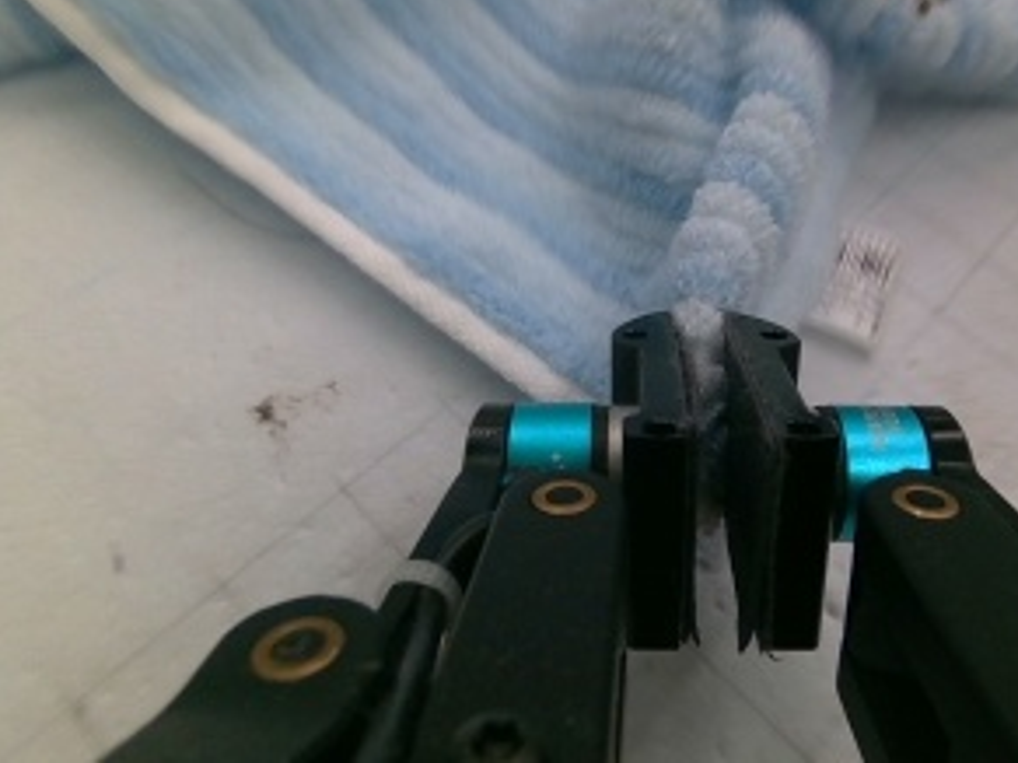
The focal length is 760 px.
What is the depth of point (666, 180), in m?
0.128
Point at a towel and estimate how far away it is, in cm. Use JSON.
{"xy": [582, 117], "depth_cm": 14.2}
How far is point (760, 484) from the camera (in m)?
0.079
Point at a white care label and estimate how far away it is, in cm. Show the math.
Location: (862, 285)
Opposite edges: (830, 275), (888, 301)
Size in pixels = √((888 − 830)² + (301 − 275)²) = 64 px
Actual size ≈ 1.2 cm
Depth = focal length × actual size ÷ size in pixels = 760 × 1.2 ÷ 64 = 14.2 cm
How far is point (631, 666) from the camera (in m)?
0.103
